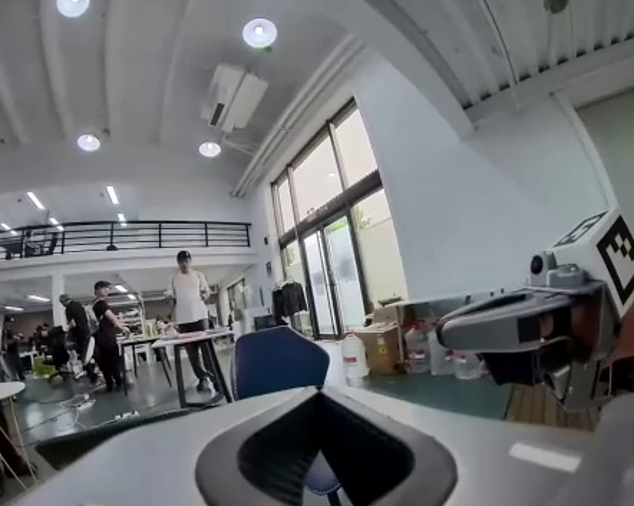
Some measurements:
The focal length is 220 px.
Operator: What depth would a depth sensor at the camera report for pixel <147, 357>? Roughly is fine.
Robot: Maybe 13 ft.
Operator: From where the camera sits, does pixel <251, 359> lie nearer than pixel <211, 113>? Return a boolean.
Robot: True
Operator: distance camera pixel <126, 238>
Roughly is fine.
Robot: The depth is 15 ft.
Operator: Tell me which of pixel <273, 166> and pixel <420, 91> is more distant from the lens.
Robot: Pixel <273, 166> is the farther one.
Operator: Pixel <413, 214>: more than 5 ft from the lens or not? Return a boolean.
Robot: True
Operator: What's the as-the-crow-flies distance from pixel <126, 238> to pixel <413, 214>? Roughly is fine.
Robot: They're about 21 ft apart.
